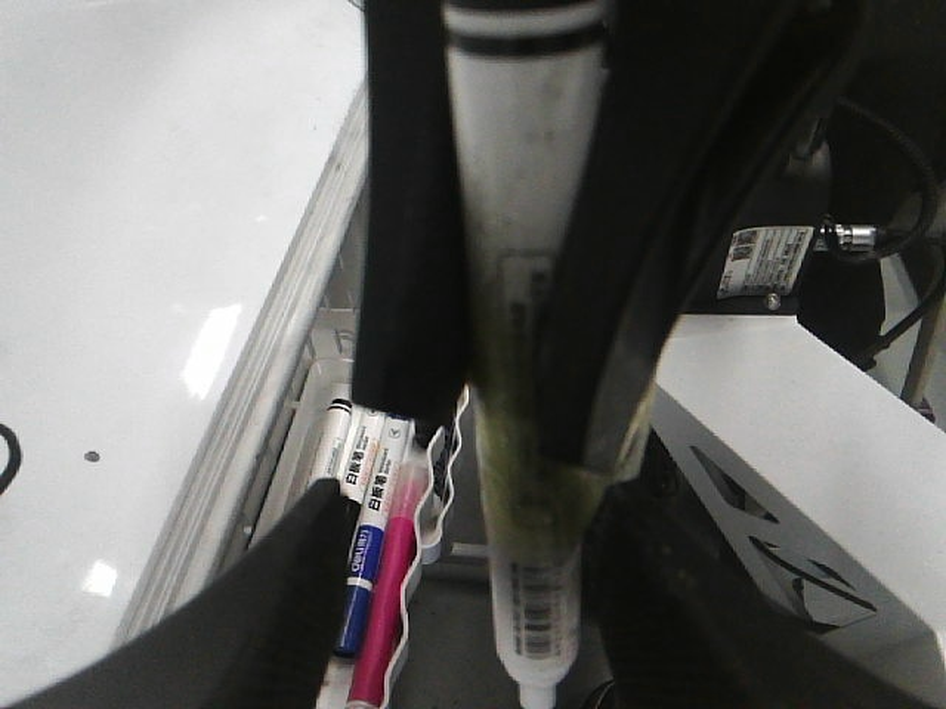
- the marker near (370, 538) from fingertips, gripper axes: 5.1 centimeters left, 16.7 centimeters down, 22.3 centimeters forward
